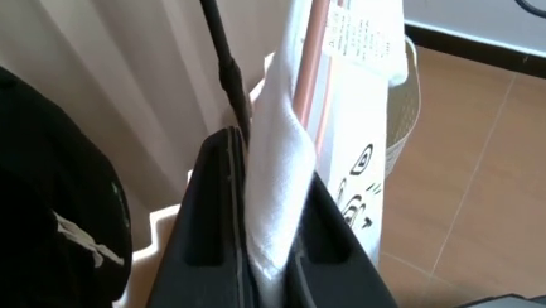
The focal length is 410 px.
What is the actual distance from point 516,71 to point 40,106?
1.454 meters

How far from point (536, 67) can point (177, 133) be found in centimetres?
113.4

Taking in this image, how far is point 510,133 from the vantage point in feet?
4.471

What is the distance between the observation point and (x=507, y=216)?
4.090 feet

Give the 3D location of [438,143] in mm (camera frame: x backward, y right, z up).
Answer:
(-1376, 519, 35)

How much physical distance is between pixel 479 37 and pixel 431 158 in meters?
0.412

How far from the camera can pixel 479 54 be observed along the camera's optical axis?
4.701ft

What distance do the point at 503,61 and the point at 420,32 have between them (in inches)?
10.68

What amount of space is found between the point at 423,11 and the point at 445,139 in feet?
1.373

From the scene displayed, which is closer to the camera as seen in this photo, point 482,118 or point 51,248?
point 51,248

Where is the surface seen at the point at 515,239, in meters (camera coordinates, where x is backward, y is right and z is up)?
(-1.215, 0.663, -0.236)

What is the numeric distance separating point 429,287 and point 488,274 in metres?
0.157

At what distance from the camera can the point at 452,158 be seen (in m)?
1.349

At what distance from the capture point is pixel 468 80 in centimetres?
146.8

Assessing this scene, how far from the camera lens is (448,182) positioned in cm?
131.5

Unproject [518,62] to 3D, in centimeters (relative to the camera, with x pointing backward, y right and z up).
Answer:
(-139.9, 77.1, 29.0)

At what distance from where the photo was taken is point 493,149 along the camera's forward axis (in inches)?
52.96

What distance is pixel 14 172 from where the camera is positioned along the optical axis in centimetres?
36.4

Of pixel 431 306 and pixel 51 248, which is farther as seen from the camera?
pixel 431 306

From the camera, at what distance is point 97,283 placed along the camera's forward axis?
1.538 ft

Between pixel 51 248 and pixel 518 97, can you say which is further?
pixel 518 97
